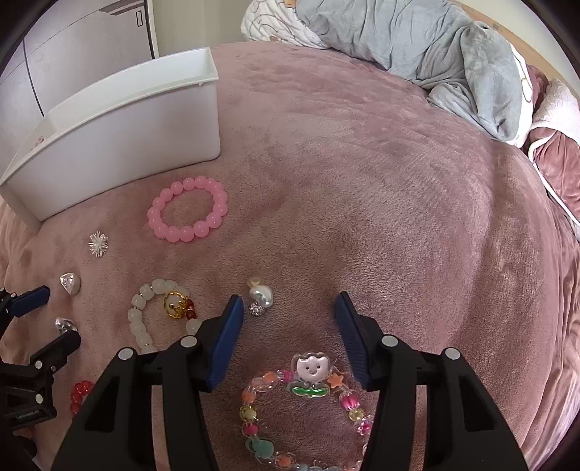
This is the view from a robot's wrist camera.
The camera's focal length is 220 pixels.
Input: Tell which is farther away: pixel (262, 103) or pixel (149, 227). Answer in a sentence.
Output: Of the two, pixel (262, 103) and pixel (149, 227), the farther is pixel (262, 103).
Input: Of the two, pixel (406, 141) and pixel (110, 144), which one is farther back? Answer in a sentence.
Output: Between pixel (406, 141) and pixel (110, 144), the object deeper in the scene is pixel (406, 141).
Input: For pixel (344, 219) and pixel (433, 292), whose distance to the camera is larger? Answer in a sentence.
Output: Out of pixel (344, 219) and pixel (433, 292), the one further from the camera is pixel (344, 219).
